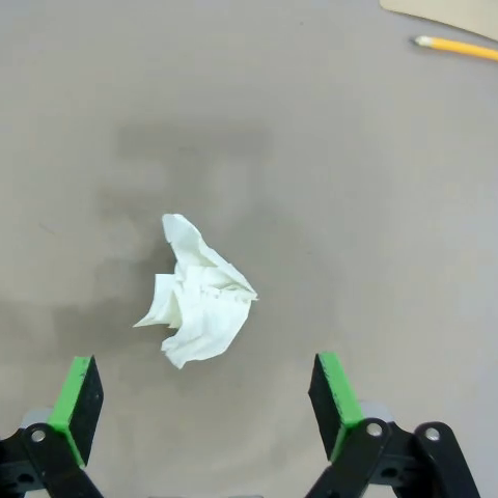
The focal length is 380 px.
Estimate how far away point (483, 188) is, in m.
0.21
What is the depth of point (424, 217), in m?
0.20
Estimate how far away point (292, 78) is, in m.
0.19
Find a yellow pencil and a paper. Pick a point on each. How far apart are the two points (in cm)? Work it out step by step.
Yellow pencil: pixel (441, 44), depth ≈ 18.5 cm
Paper: pixel (203, 300), depth ≈ 17.4 cm
Offset across the image ≈ 22.0 cm
Depth offset = 18.5 − 17.4 = 1.1 cm
Straight-line distance = √(offset across the image² + depth offset²) = √(22.0² + 1.1²) = 22.0 cm
